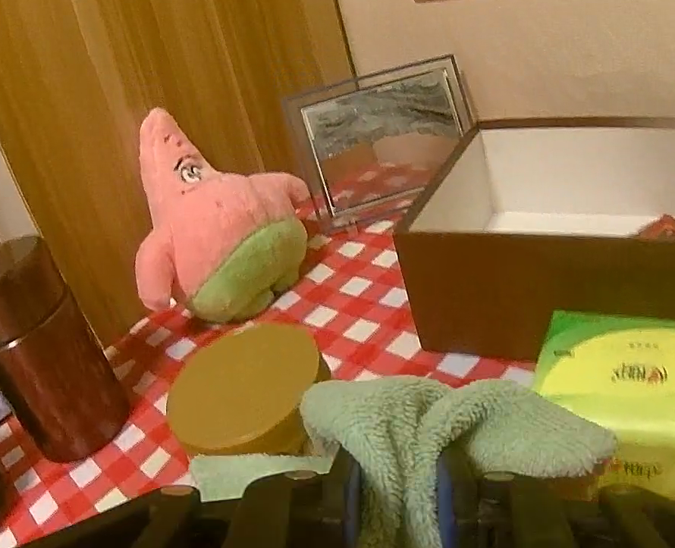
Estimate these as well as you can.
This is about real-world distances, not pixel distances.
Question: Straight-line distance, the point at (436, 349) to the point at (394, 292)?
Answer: 11 cm

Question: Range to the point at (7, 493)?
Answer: 46 cm

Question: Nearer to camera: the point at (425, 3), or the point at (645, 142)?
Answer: The point at (645, 142)

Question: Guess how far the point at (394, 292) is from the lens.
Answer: 57 cm

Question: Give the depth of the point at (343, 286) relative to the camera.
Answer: 60 cm

